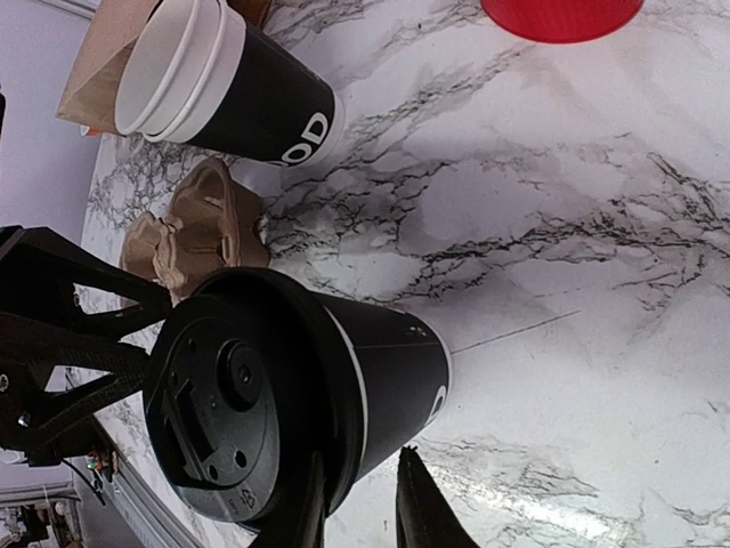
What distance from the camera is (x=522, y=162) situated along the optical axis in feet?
0.579

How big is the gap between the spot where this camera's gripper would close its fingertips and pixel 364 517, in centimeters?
15.0

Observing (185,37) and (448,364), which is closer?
(185,37)

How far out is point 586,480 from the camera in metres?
0.141

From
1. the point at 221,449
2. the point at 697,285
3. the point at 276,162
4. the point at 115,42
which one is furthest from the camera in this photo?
the point at 115,42

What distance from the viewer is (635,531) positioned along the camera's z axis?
121mm

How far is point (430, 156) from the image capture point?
208mm

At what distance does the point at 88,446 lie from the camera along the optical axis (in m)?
0.485

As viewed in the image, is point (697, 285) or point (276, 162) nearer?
point (697, 285)

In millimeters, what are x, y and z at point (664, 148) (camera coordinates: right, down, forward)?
(140, -55, 134)

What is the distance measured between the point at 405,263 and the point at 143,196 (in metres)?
0.379

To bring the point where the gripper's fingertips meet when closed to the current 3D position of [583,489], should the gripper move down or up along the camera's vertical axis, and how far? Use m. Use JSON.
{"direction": "down", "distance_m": 0.048}

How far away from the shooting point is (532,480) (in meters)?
0.156

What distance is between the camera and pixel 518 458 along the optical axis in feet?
0.532

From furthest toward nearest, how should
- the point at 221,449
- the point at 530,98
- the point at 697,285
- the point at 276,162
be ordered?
1. the point at 276,162
2. the point at 530,98
3. the point at 697,285
4. the point at 221,449

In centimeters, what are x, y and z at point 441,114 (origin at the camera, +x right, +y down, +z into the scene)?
(4.8, -8.7, 20.5)

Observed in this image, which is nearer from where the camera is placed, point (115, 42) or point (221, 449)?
point (221, 449)

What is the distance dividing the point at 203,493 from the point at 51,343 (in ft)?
0.238

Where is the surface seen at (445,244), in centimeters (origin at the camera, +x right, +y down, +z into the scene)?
(4.6, -1.3, 19.8)

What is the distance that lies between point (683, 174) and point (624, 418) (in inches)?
4.37

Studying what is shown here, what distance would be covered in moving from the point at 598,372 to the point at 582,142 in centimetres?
10.6

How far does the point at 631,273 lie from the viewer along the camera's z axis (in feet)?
0.467

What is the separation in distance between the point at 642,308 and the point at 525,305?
5.6cm

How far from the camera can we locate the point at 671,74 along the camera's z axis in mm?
130

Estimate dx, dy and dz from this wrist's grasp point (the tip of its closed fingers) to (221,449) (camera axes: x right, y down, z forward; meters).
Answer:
(-0.038, -0.002, 0.004)

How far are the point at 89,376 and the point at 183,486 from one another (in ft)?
1.930

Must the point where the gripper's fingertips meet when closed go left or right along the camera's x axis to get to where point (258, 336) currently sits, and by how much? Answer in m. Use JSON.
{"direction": "left", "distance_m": 0.025}
